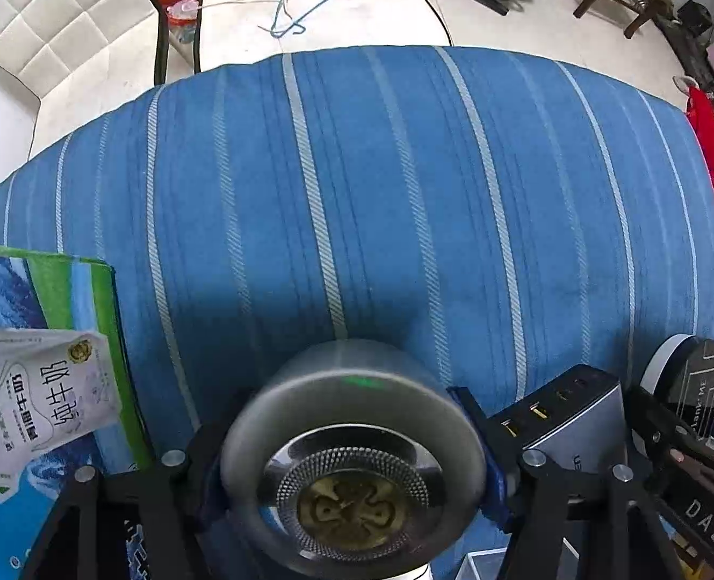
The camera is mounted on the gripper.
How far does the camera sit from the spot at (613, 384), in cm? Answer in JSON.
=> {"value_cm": 9.6}
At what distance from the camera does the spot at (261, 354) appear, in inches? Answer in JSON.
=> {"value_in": 4.8}
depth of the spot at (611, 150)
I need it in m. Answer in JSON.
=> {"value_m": 0.121}
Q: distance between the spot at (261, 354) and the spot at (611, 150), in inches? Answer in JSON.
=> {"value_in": 7.7}
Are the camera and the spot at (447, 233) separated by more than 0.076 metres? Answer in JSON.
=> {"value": true}
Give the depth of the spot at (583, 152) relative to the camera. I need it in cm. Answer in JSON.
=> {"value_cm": 12.1}
